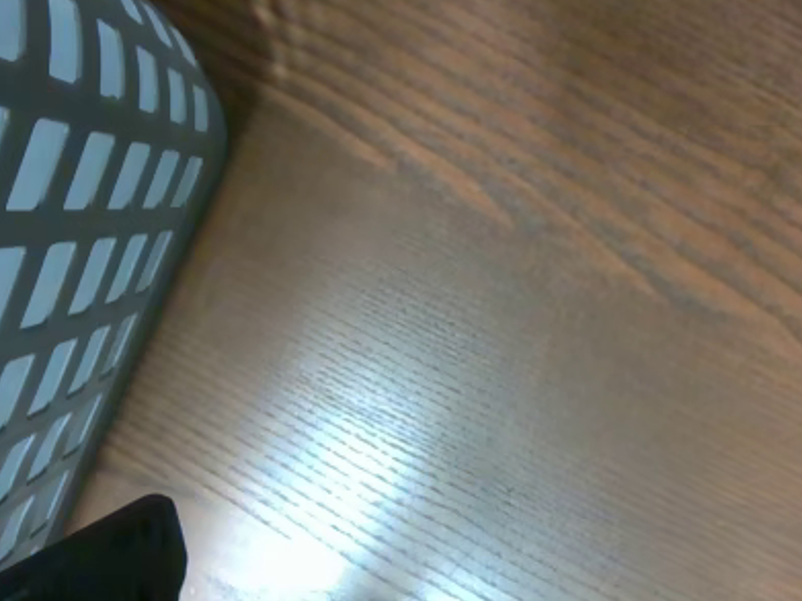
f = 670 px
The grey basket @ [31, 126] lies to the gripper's left.
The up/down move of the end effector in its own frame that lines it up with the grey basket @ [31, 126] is 41 millimeters up.
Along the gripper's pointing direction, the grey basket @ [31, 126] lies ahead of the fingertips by 84 millimeters.
